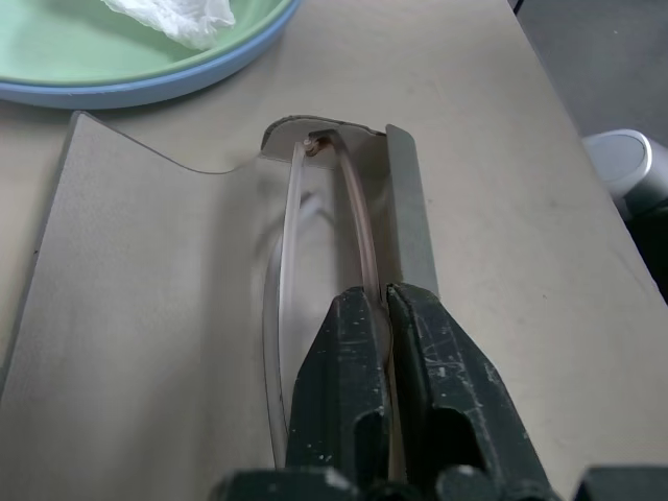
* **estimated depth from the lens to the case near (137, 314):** 0.134 m
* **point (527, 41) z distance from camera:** 0.226 m
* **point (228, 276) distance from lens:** 0.148 m
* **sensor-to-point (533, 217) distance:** 0.179 m
